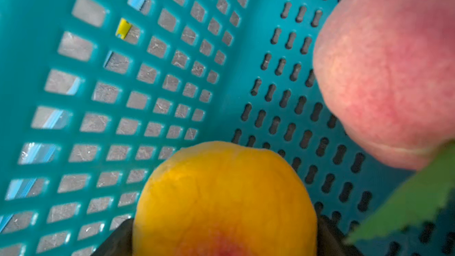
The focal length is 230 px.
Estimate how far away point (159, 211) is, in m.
0.079
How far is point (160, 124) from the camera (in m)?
0.112
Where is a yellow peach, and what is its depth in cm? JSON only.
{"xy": [222, 192], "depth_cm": 7.7}
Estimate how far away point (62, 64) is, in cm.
6.7
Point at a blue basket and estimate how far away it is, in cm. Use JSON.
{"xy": [8, 14], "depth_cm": 5.5}
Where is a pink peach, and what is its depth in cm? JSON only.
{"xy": [434, 50], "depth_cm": 5.5}
